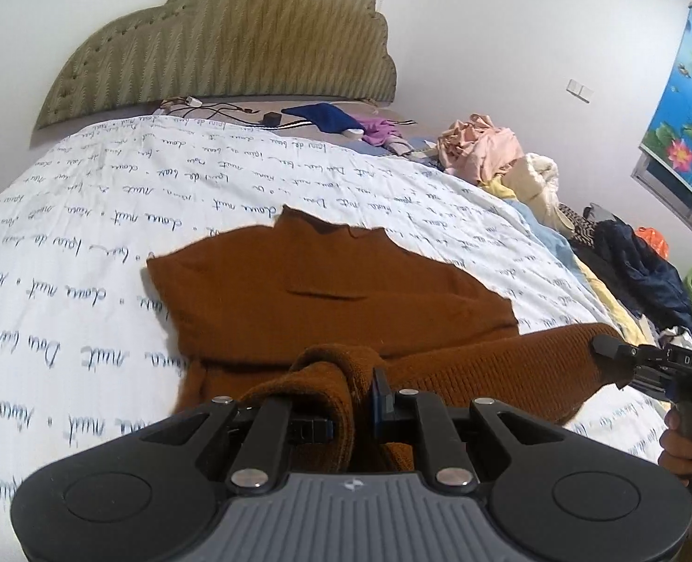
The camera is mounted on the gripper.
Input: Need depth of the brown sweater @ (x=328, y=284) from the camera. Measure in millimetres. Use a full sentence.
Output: In camera coordinates, the brown sweater @ (x=328, y=284) has a depth of 396 mm.
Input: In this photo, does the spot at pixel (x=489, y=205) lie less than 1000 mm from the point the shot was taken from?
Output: yep
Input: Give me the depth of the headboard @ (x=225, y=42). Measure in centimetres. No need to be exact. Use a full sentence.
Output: From where the picture was taken, the headboard @ (x=225, y=42) is about 94 cm away.
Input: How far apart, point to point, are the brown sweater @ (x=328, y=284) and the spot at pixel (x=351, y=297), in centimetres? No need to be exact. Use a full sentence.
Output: The real-world distance between the brown sweater @ (x=328, y=284) and the spot at pixel (x=351, y=297) is approximately 3 cm.
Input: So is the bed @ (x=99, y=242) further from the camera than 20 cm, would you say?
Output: yep
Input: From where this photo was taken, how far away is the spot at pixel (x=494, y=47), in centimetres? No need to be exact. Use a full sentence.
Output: From where the picture was taken, the spot at pixel (x=494, y=47) is about 172 cm away.
